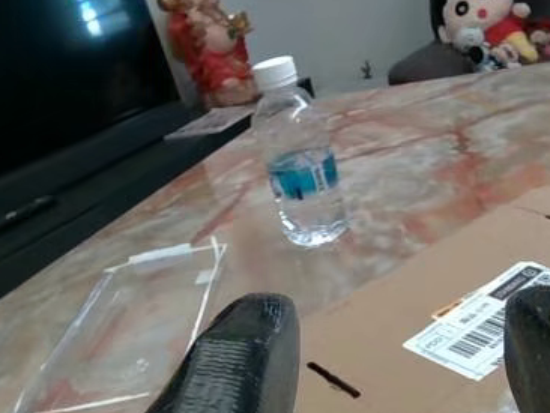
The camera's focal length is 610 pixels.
<question>Quick one: the bottle narrower than 20 mm? Return a boolean.</question>
<answer>False</answer>
<question>Tell me whether the bottle needs to go down or up in the image to reach the cardboard seen at (371,394).</question>
<answer>down</answer>
<question>How far should the white label seen at (462,341) move left/right, up/down and forward/back, in the camera's frame, to reach where the cardboard seen at (371,394) is? Answer in mm. No need to be exact.</question>
<answer>left 44, then down 20, then back 25</answer>
<question>To reach the bottle, does the white label need to go left or right, judging by the image?</question>
<answer>left</answer>
<question>From the camera's point of view, does the bottle need to move closer or farther to get to the cardboard seen at (371,394)?</question>
<answer>closer</answer>
